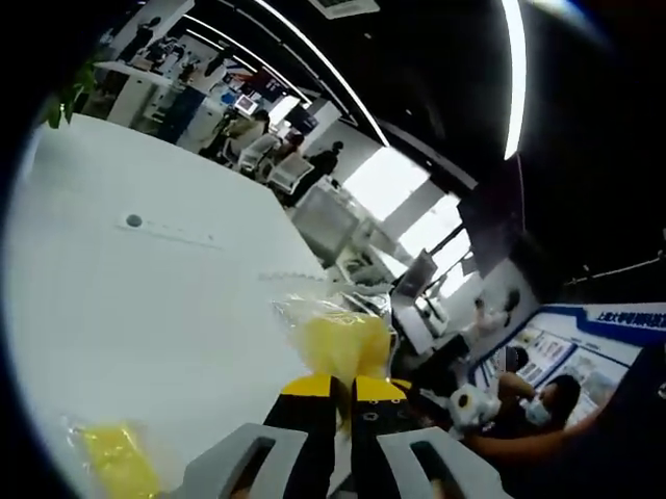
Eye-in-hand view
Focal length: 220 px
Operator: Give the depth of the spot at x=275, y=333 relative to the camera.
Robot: 17.1 inches, roughly.
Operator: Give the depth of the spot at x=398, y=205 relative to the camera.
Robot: The camera is 178.5 inches from the spot at x=398, y=205.
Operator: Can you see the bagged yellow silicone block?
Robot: Yes.
